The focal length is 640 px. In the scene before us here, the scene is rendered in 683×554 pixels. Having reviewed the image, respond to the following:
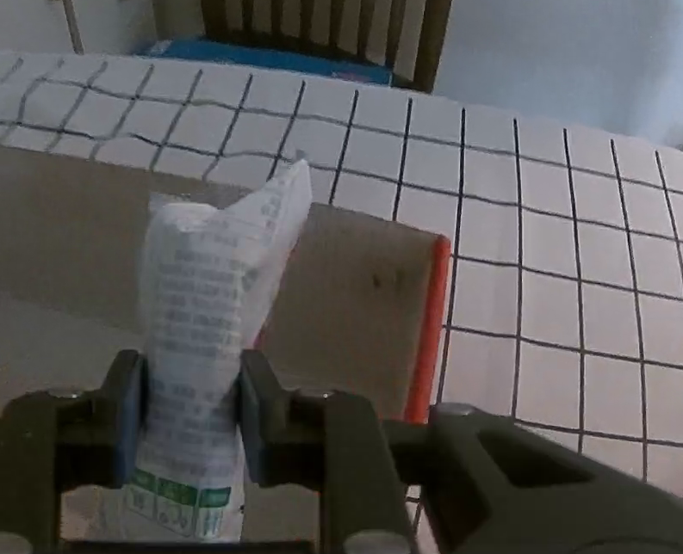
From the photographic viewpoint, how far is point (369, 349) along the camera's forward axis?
27.4 centimetres

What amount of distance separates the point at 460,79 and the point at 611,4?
0.32 metres

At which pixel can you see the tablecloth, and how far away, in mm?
(635, 275), 356 mm

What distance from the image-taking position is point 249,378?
116 millimetres

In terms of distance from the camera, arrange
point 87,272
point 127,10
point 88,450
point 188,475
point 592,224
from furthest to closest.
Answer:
point 127,10, point 592,224, point 87,272, point 188,475, point 88,450

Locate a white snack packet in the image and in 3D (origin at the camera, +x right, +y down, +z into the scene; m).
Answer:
(212,301), at (-0.024, 0.005, 0.117)

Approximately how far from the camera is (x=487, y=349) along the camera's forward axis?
319 millimetres

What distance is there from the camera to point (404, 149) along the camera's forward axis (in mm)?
402

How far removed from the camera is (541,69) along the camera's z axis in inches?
42.07

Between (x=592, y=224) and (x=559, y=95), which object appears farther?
(x=559, y=95)

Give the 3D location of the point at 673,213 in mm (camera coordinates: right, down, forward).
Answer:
(226, -36, 389)

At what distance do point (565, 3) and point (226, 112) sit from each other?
798 millimetres

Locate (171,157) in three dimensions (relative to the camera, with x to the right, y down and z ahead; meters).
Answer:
(-0.104, -0.074, 0.381)

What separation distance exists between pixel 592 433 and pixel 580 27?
35.59 inches

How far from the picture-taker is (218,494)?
12.4 cm

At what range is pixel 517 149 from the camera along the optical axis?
1.348ft

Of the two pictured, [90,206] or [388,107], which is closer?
[90,206]

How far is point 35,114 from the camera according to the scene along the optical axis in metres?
0.39

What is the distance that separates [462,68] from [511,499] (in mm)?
1111
